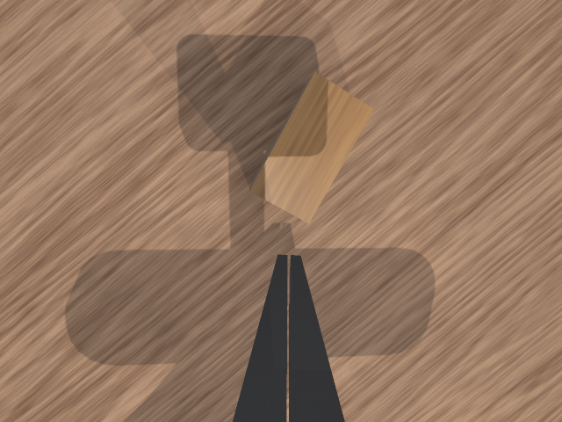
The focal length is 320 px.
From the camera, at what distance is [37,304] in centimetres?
14.4

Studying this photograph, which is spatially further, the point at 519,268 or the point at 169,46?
the point at 519,268

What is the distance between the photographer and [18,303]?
143 millimetres

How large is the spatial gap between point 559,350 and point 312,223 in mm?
157

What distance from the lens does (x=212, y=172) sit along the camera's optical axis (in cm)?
14.3

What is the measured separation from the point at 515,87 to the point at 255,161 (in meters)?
0.13

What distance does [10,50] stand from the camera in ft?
0.42

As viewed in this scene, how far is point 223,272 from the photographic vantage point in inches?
5.92

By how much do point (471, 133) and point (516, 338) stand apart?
0.11 m

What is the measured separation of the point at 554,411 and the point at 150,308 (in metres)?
0.23

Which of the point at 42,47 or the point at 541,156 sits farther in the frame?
the point at 541,156

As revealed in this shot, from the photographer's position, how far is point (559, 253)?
0.17 meters

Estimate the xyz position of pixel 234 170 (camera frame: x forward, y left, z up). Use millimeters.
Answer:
(144, 21, 18)

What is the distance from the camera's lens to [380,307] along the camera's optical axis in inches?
6.34

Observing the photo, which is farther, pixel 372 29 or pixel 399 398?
pixel 399 398

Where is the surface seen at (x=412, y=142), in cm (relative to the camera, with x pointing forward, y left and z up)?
(15.0, -6.2, 3.2)

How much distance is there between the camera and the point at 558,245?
0.17 meters
